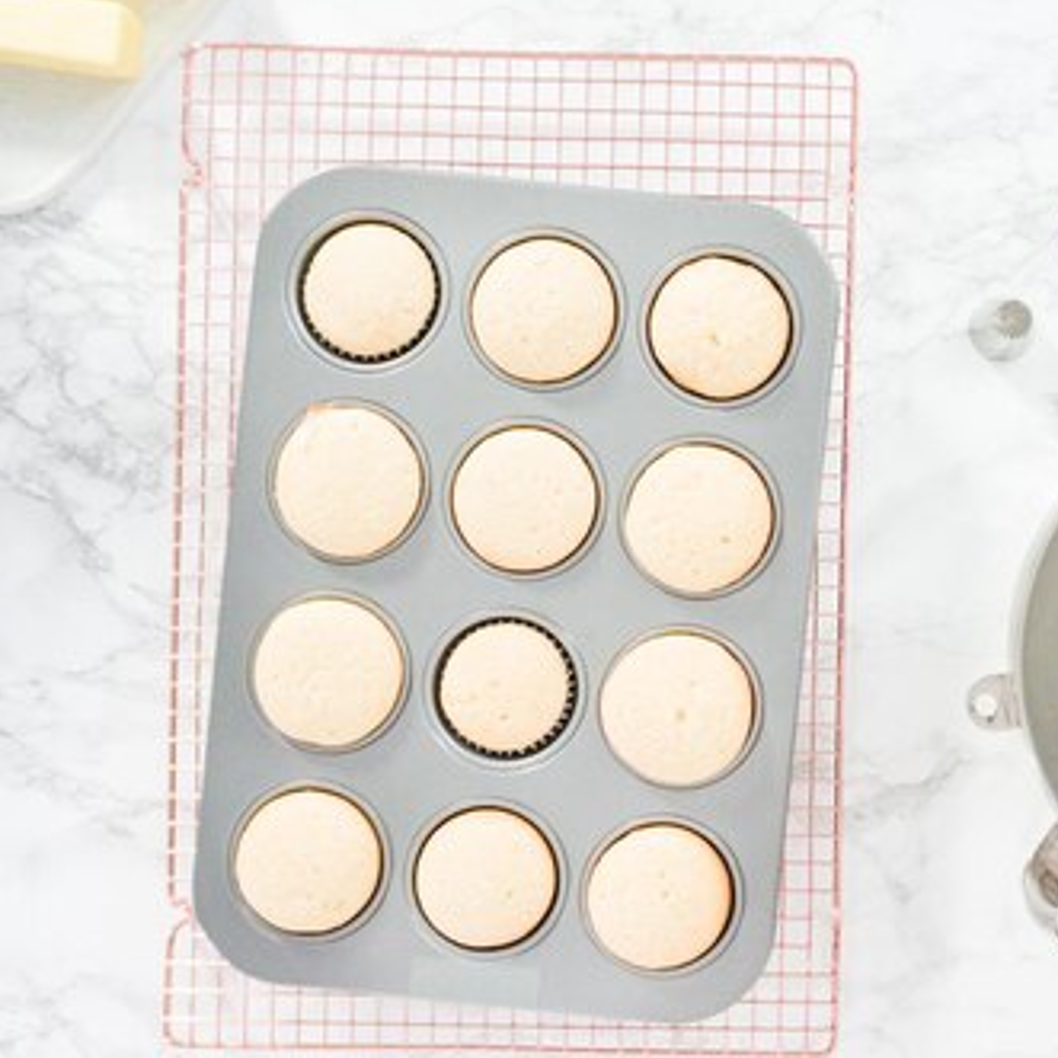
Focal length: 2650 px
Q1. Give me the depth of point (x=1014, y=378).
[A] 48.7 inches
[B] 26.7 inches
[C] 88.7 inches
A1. [A]

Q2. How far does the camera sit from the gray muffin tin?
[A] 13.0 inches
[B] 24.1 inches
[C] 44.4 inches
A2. [C]

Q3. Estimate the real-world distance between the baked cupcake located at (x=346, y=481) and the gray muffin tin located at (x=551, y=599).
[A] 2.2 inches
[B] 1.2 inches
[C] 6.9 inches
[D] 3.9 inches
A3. [D]

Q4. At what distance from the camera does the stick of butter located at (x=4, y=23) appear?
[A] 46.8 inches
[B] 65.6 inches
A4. [A]

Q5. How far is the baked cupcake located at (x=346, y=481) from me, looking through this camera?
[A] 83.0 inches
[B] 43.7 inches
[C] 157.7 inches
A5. [B]

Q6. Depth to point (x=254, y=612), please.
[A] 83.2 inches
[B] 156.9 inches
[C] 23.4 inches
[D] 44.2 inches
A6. [D]

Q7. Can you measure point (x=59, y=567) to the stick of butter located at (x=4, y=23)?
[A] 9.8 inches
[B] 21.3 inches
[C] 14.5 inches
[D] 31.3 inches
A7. [A]

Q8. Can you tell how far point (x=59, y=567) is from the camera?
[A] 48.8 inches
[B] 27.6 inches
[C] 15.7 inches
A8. [A]

